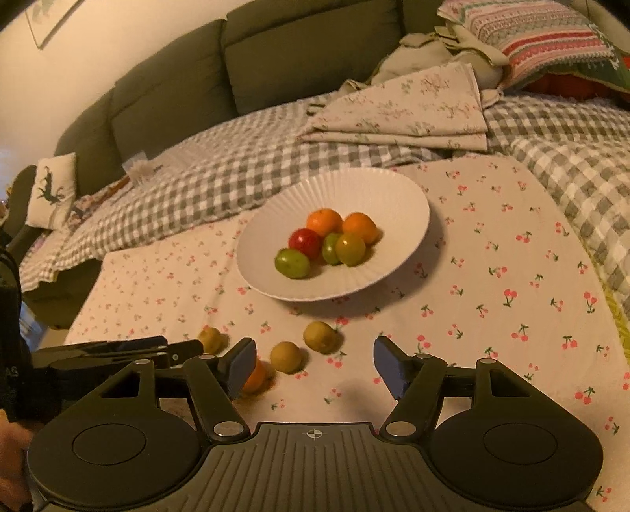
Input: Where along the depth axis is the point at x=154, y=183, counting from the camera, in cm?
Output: 57.7 cm.
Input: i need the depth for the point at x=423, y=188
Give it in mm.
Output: 346 mm.
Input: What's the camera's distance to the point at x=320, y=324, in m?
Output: 0.244 m.
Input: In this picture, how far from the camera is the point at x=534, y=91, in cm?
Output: 38.2 cm.
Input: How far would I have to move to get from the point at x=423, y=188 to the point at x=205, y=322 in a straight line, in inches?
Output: 12.3 in.
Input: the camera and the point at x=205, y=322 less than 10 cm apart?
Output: Nope.
